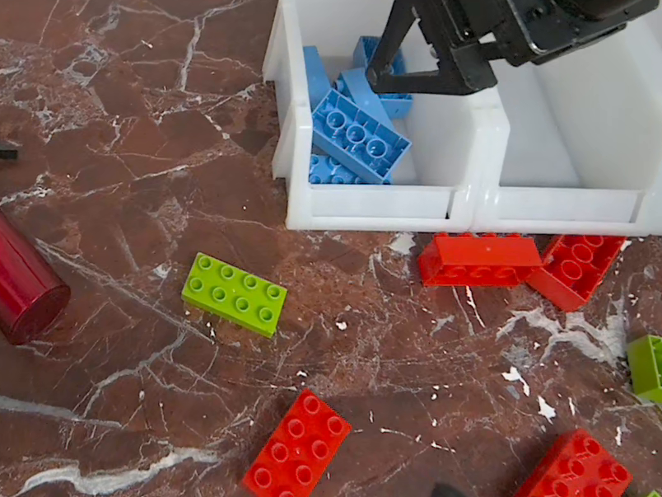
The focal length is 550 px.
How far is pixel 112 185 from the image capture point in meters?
0.385

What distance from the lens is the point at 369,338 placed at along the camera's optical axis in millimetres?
394

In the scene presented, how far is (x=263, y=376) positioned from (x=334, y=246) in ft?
0.343

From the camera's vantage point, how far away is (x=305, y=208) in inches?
14.80

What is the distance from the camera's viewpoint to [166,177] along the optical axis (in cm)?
40.1

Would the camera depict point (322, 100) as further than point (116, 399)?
Yes

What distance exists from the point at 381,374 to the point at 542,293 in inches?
4.93

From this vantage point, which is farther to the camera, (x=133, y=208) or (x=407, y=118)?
(x=407, y=118)

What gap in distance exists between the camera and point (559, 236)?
17.27 inches

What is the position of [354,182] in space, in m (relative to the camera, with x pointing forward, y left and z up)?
(0.411, -0.012, 0.044)

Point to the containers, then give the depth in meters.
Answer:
(558, 209), 0.430 meters

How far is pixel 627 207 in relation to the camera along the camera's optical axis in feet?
1.456

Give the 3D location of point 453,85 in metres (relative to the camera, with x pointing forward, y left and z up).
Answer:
(0.305, -0.055, 0.077)

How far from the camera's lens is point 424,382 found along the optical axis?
0.393 meters

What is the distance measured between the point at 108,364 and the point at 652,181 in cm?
36.6

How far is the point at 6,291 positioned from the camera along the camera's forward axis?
28.8cm

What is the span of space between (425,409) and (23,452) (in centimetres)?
24.5

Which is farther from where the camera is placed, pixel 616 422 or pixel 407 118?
pixel 407 118
